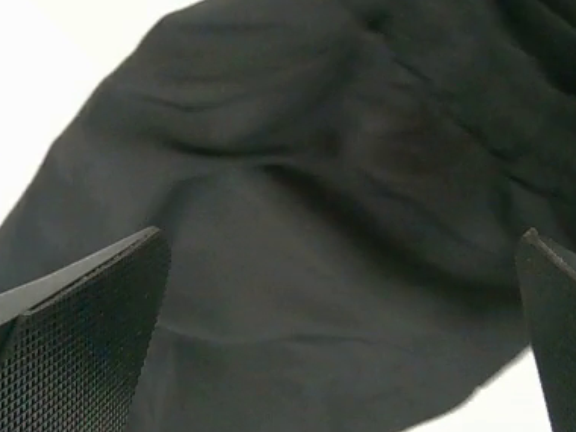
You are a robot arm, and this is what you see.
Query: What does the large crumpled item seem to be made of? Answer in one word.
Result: Fabric
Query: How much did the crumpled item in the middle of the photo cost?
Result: I can't tell its price from a photo.
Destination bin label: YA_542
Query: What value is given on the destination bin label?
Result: The destination bin label is YA_542.
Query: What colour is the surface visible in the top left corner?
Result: Bright white
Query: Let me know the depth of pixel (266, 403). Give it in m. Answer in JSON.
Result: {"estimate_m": 0.322}
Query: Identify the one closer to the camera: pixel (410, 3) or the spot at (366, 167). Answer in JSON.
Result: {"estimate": "pixel (410, 3)"}
